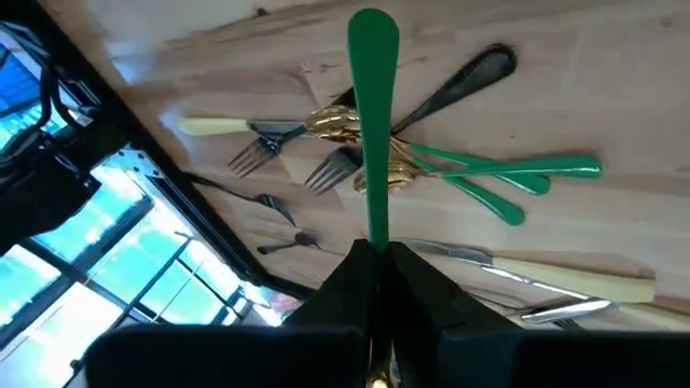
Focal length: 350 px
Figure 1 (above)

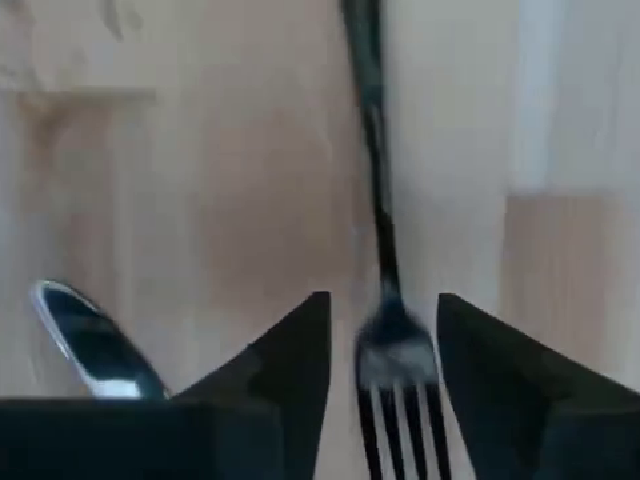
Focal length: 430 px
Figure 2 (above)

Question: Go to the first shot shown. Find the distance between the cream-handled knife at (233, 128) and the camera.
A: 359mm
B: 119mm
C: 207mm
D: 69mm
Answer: A: 359mm

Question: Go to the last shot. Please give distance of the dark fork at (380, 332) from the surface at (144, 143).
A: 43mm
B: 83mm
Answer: B: 83mm

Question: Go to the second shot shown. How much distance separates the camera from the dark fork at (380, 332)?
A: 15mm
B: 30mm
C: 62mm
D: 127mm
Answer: D: 127mm

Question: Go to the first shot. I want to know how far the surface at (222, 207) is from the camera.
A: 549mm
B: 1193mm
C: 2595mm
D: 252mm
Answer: A: 549mm

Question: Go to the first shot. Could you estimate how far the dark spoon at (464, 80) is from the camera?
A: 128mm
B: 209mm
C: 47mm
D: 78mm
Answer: B: 209mm

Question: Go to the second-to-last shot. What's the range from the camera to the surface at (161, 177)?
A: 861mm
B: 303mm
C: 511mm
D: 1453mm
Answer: C: 511mm

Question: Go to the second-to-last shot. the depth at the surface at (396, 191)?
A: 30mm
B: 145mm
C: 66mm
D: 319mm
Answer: D: 319mm

